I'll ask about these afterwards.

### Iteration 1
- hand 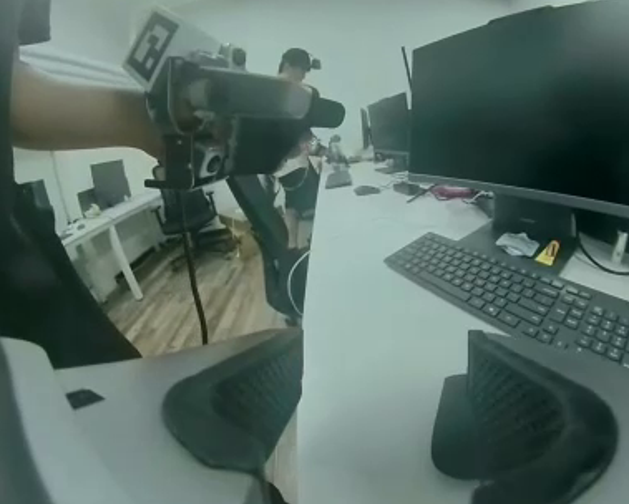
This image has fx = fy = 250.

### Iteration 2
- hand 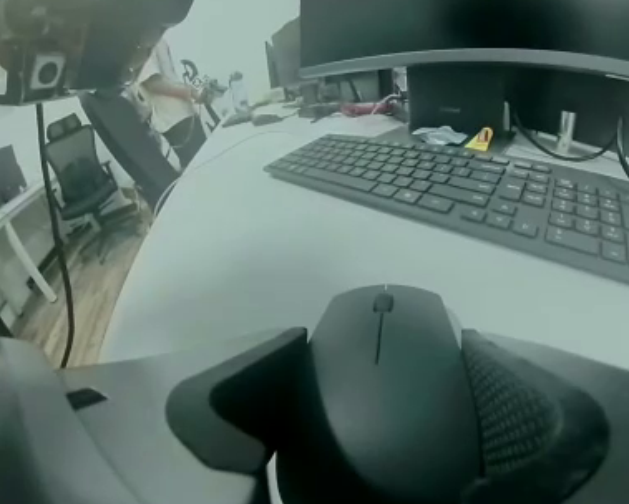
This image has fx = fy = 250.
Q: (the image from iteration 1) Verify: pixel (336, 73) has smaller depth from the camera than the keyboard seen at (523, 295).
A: No
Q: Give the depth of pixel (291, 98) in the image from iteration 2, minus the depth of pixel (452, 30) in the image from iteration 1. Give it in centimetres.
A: -40 cm

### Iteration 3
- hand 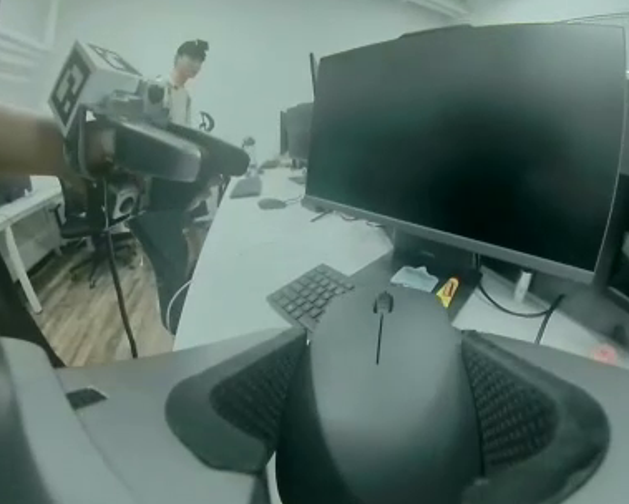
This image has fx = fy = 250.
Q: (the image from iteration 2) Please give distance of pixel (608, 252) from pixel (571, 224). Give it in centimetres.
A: 3 cm
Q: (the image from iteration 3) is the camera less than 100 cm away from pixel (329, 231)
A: Yes

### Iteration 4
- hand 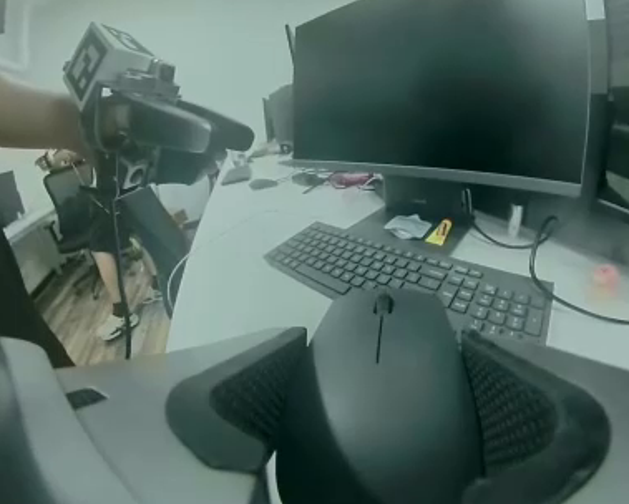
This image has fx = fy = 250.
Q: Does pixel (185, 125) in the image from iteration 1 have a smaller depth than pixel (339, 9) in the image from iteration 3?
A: Yes
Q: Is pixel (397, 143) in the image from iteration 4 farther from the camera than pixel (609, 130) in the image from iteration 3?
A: Yes
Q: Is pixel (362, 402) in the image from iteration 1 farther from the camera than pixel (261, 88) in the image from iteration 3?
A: No
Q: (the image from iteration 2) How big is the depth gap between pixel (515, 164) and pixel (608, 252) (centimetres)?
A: 9 cm
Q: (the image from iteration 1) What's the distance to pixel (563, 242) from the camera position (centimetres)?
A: 33 cm
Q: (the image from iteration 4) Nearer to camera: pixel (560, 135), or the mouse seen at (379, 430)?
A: The mouse seen at (379, 430)
